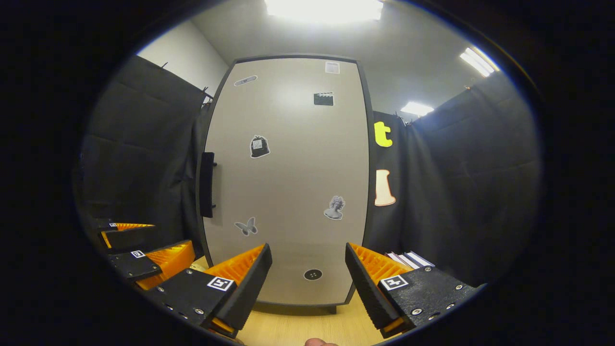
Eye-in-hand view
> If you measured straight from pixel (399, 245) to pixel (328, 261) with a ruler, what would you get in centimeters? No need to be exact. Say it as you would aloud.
eighty-seven centimetres
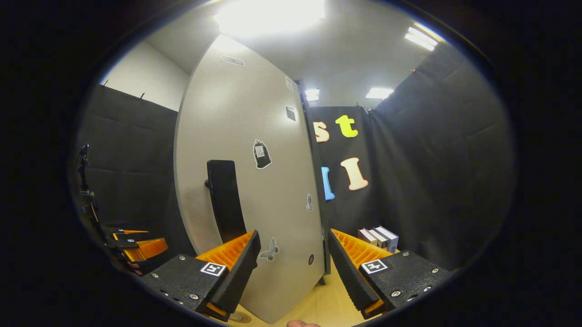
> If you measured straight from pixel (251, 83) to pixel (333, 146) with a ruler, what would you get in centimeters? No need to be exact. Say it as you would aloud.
one hundred two centimetres
